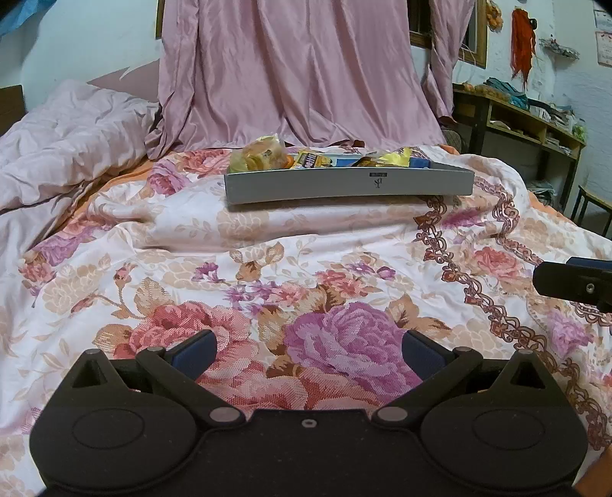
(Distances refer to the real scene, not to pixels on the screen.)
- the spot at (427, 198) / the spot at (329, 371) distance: 29.2 centimetres
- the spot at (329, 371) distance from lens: 22.2 centimetres
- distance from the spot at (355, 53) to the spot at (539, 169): 180.8 centimetres
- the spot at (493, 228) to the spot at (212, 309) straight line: 43.8 centimetres
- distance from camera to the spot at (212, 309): 27.2 centimetres
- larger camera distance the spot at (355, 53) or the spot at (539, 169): the spot at (539, 169)
